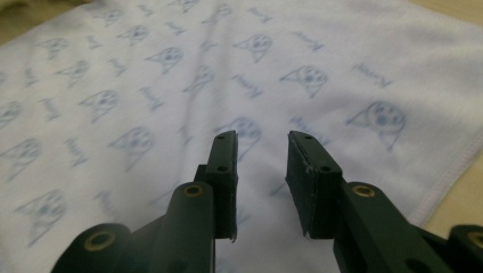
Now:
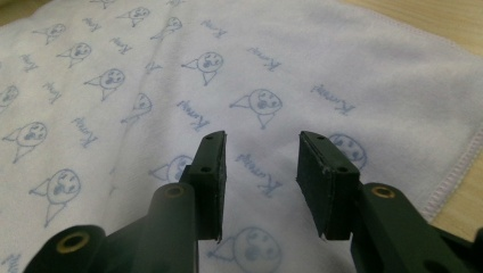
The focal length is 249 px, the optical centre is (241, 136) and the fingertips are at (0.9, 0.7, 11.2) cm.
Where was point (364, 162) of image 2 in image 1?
[402, 125]
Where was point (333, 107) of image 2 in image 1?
[373, 81]
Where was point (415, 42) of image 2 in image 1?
[448, 28]
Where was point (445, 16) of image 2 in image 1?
[477, 7]
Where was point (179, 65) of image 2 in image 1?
[231, 45]
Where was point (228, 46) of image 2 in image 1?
[274, 30]
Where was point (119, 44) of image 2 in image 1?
[173, 27]
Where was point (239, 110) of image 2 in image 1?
[289, 83]
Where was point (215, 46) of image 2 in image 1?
[263, 29]
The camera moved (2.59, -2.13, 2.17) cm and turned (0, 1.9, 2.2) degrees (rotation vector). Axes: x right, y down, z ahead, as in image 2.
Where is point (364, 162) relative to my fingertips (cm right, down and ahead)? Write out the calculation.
Match in image 1: (402, 125)
Lens distortion: small
Corrected for the turn = (402, 125) rotated by (0, -1.9, -2.2) degrees = (390, 119)
Parallax in y = 119 − 162 = -43 px
Pixels from centre = 119 − 136 = -17 px
Depth = (focal length × move down − pixels from centre × move ahead) ÷ parallax = (249 × (-2.13) − (-17) × 2.17) ÷ (-43) = (-530.37 − (-36.89)) ÷ (-43) = -493.48 ÷ (-43) = 11.5 cm
Right of the camera = (x − centre x) × depth ÷ focal length = (364 − 241) × 11.5 ÷ 249 = 5.7 cm
Down from the camera = (y − centre y) × depth ÷ focal length = (162 − 136) × 11.5 ÷ 249 = 1.2 cm
Offset = (right, down, depth) − fingertips = (5.7, 1.2, 11.5) − (0.9, 0.7, 11.2) = (4.8, 0.5, 0.3) cm
If I closed now, would that point be between the fingertips? maybe
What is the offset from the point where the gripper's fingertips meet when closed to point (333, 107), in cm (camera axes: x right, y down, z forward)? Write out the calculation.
Match in image 1: (373, 81)
Lens distortion: small
Corrected for the turn = (373, 81) rotated by (0, -1.9, -2.2) degrees = (360, 77)
Parallax in y = 77 − 107 = -30 px
Pixels from centre = 77 − 136 = -59 px
Depth = (focal length × move down − pixels from centre × move ahead) ÷ parallax = (249 × (-2.13) − (-59) × 2.17) ÷ (-30) = (-530.37 − (-128.03)) ÷ (-30) = -402.34 ÷ (-30) = 13.4 cm
Right of the camera = (x − centre x) × depth ÷ focal length = (333 − 241) × 13.4 ÷ 249 = 5.0 cm
Down from the camera = (y − centre y) × depth ÷ focal length = (107 − 136) × 13.4 ÷ 249 = -1.6 cm
Offset = (right, down, depth) − fingertips = (5.0, -1.6, 13.4) − (0.9, 0.7, 11.2) = (4.1, -2.3, 2.2) cm
If I closed now, would that point be between the fingertips? no
